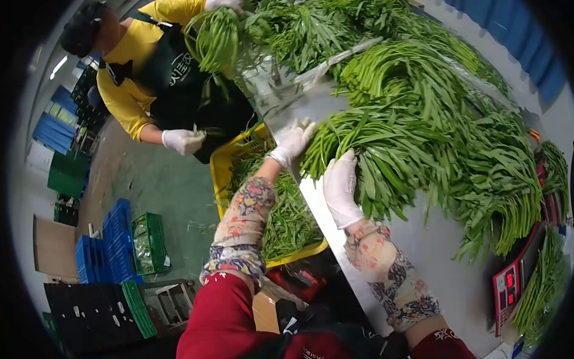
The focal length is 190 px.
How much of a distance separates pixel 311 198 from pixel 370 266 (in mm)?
242

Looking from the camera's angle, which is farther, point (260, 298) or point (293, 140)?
point (260, 298)

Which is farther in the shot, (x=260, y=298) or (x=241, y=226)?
(x=260, y=298)

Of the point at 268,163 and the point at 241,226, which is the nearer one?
the point at 241,226

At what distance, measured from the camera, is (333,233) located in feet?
1.44

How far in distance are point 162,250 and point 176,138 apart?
5.334 feet

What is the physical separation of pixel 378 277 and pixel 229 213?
270mm

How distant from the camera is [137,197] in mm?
1711

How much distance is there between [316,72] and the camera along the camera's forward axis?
1.767ft

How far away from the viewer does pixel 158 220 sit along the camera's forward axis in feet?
5.06

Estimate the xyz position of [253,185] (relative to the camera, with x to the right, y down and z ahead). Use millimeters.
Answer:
(-62, 10, 343)

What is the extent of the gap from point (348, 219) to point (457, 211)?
0.36 meters

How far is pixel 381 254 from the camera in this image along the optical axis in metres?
0.26

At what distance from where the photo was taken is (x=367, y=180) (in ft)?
1.22

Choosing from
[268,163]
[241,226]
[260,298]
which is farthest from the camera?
[260,298]

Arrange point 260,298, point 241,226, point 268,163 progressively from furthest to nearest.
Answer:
point 260,298 > point 268,163 > point 241,226

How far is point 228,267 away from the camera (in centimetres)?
22.9

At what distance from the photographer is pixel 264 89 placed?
2.045ft

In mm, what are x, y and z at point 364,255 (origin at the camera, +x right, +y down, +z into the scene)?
(128, 127, 280)

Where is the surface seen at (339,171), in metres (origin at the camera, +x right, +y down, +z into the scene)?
(0.095, -0.014, 0.335)

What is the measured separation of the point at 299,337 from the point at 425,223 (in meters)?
0.39

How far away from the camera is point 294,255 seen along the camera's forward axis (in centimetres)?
65.8

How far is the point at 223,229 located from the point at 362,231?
222 millimetres
